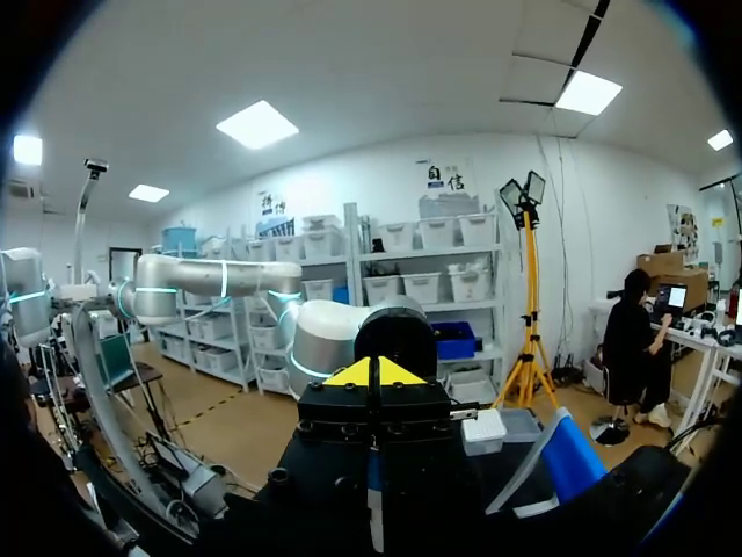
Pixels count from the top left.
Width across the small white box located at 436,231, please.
About 10.0 in, judging by the image.
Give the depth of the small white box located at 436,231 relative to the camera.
I'd say 71.4 in.
